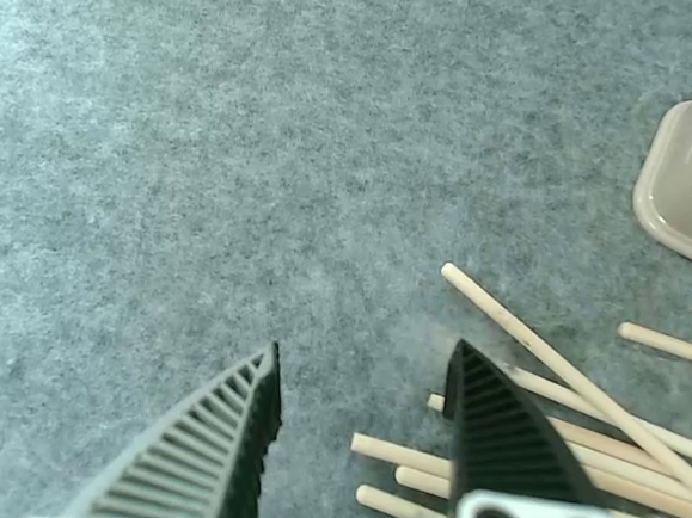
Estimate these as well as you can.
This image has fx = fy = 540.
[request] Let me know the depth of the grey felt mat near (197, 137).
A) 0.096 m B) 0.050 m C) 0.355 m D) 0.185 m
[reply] D
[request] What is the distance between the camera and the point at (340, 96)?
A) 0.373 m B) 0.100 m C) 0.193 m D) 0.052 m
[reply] C
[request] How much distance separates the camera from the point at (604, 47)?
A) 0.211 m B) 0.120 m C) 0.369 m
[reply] A
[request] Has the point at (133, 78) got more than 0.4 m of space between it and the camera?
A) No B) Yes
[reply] A
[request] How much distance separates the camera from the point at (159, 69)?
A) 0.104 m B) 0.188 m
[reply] B
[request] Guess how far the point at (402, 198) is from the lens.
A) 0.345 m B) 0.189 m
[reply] B
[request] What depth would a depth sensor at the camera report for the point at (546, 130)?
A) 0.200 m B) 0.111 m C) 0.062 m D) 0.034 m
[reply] A
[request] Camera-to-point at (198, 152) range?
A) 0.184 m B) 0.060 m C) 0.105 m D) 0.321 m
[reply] A
